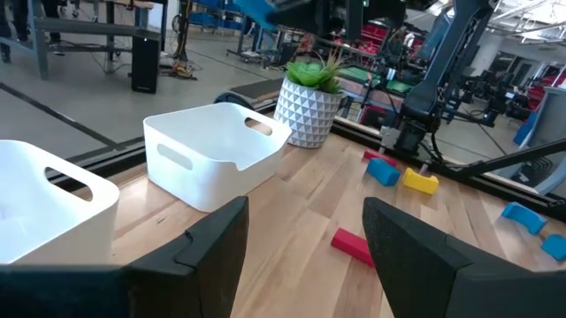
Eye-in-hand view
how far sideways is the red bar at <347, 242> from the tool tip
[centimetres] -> 6.7 cm to the right.
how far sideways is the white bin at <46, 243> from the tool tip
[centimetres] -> 16.0 cm to the left.
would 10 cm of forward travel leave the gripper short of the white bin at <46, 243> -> No.
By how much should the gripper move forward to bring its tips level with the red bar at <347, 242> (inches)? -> Approx. 8.1 in.
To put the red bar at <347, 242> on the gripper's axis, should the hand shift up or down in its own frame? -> Down.
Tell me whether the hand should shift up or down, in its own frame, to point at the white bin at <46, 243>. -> Down.
